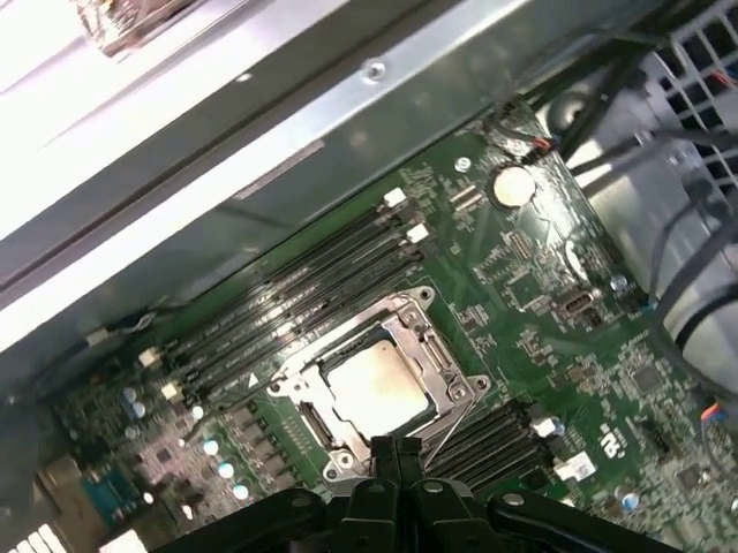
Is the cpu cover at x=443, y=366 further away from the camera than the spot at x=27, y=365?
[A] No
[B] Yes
B
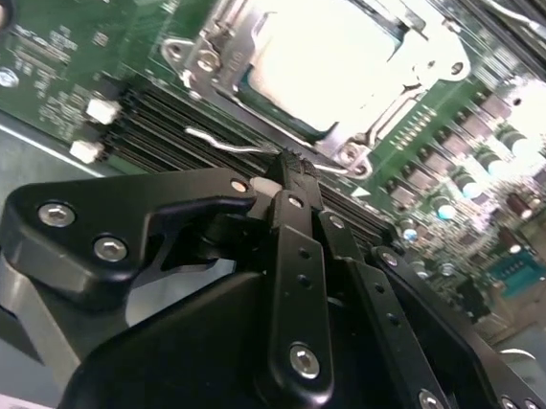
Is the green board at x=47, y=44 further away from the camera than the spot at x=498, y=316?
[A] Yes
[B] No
B
